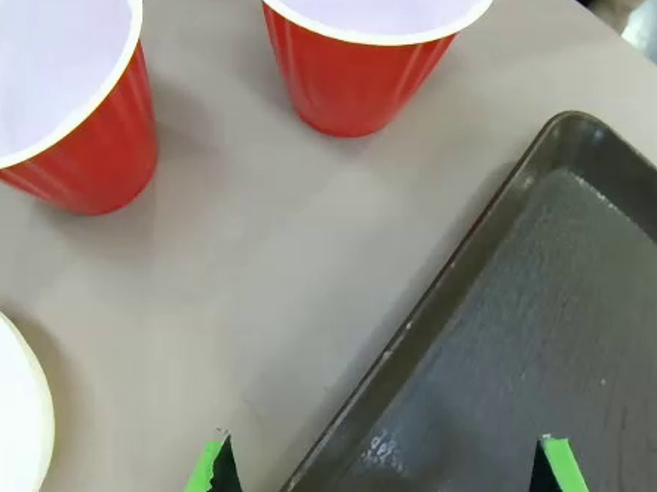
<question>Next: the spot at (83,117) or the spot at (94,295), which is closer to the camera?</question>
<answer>The spot at (83,117)</answer>
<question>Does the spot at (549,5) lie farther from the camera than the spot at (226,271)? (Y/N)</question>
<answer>Y</answer>
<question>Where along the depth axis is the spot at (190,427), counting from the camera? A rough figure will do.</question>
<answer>9 inches</answer>
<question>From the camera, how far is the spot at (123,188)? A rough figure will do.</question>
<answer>9 inches</answer>
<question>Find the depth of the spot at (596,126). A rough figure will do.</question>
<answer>10 inches</answer>
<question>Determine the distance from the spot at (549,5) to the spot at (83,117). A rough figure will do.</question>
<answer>12 inches</answer>
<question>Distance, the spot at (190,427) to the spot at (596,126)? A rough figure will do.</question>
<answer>10 inches</answer>
